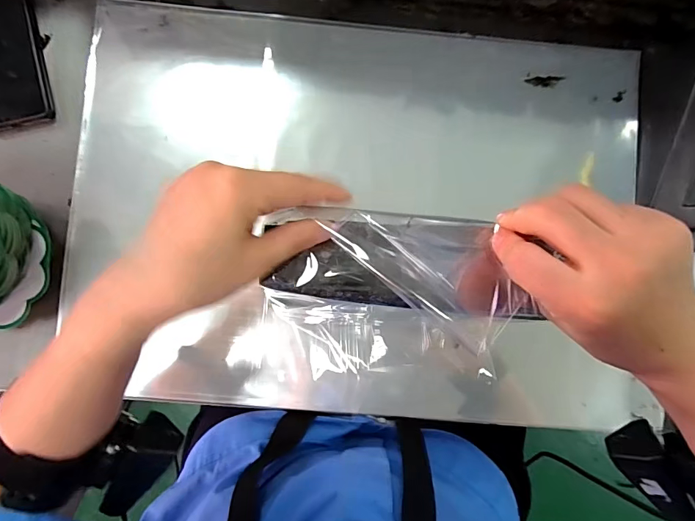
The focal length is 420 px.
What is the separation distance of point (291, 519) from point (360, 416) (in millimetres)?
142

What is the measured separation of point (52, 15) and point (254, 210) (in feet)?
1.454

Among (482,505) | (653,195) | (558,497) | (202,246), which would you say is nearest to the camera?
(202,246)

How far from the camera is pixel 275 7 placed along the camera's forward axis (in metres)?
0.502

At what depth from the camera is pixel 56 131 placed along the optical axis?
17.53 inches

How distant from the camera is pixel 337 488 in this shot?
0.319 meters

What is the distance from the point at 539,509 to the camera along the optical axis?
1.105 m

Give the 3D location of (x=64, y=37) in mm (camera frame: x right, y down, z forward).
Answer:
(-312, -244, 453)

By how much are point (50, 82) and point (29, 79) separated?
0.018m

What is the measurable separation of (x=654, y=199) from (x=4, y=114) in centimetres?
68.6

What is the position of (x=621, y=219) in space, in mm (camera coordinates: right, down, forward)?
(132, -19, 211)

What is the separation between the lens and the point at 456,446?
46.1cm

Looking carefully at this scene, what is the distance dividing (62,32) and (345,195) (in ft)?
1.386

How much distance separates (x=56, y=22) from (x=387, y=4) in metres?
0.369

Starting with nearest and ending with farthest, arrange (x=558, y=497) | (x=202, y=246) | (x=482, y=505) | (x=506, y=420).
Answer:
(x=202, y=246) → (x=482, y=505) → (x=506, y=420) → (x=558, y=497)

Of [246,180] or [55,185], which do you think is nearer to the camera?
[246,180]

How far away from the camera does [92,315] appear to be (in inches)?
7.75

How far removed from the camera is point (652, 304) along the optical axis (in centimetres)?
20.2

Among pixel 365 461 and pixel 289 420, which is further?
pixel 289 420

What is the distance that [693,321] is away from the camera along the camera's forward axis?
8.52 inches

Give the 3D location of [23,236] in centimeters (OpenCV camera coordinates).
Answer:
(-29.4, -2.1, 36.2)

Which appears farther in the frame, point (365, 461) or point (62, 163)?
point (62, 163)

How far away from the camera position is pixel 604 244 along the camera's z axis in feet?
0.669
